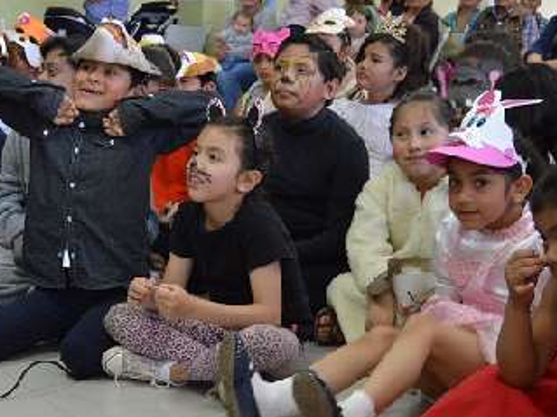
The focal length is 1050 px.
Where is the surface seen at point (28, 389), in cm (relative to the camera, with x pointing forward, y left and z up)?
(285, 69, -50)

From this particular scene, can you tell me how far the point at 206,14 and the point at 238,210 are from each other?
5.50 m

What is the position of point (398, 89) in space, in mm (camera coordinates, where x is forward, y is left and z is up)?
(4206, -469, 467)

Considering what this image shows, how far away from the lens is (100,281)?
3119mm

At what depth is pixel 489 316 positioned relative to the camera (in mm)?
2627

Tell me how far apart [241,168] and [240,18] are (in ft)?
16.4

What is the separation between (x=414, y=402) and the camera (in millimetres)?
2891

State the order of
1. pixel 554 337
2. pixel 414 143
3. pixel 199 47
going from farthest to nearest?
pixel 199 47 → pixel 414 143 → pixel 554 337

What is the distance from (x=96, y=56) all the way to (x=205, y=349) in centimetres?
92

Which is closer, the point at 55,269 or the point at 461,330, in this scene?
the point at 461,330

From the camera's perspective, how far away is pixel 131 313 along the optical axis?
2.94 m

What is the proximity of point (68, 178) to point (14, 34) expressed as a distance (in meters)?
2.24

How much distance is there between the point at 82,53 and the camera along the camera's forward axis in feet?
10.1

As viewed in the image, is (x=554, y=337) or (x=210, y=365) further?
(x=210, y=365)

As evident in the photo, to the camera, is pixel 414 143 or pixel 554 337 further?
pixel 414 143

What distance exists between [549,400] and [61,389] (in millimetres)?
1303

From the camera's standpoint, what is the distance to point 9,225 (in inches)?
134

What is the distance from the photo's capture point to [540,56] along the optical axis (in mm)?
6034

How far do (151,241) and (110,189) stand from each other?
1.83 feet

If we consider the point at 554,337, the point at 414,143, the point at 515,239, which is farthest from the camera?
the point at 414,143

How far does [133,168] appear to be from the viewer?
313cm

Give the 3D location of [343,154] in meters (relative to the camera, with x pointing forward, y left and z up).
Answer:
(3.48, -0.21, 0.18)

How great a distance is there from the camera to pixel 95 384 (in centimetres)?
293
